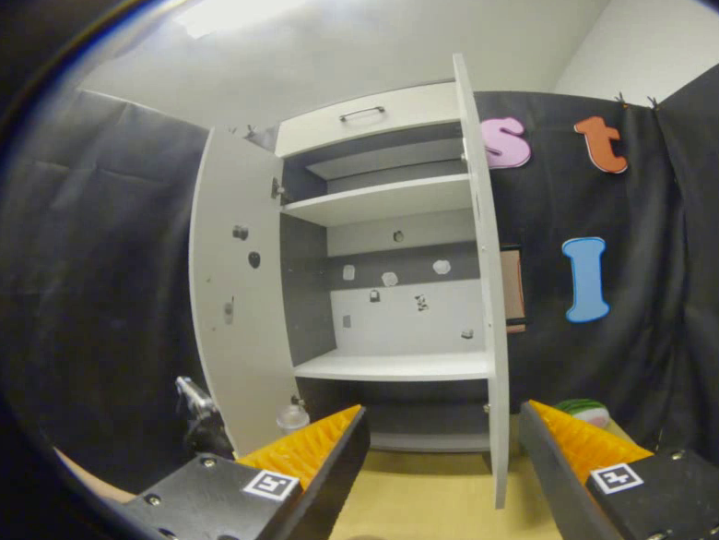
The surface at (347, 227) has a depth from the camera of 963 mm.
The z-distance from the camera to the surface at (260, 402) is 544 mm.
The distance between the lens and the surface at (296, 235) is 801 mm.
The Euclidean distance from the surface at (347, 227) to the surface at (356, 89) measures 2064 mm.
